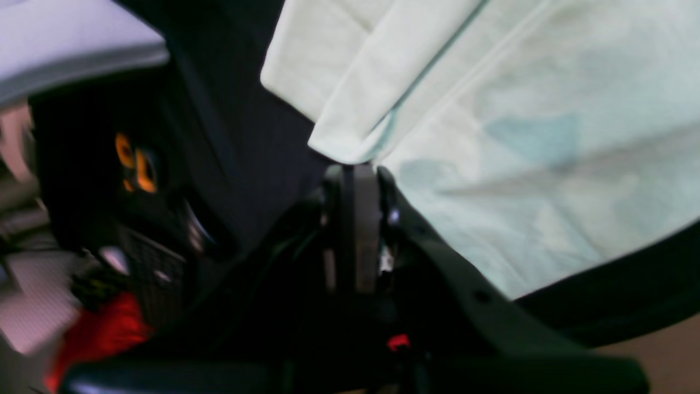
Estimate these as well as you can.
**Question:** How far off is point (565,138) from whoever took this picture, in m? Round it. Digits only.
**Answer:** 0.15

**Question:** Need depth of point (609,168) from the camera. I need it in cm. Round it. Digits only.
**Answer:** 14

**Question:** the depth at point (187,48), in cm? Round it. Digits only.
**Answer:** 25

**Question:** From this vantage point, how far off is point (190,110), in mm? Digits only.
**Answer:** 292

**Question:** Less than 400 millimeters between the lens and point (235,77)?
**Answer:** Yes

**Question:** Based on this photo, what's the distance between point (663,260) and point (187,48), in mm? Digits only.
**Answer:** 354

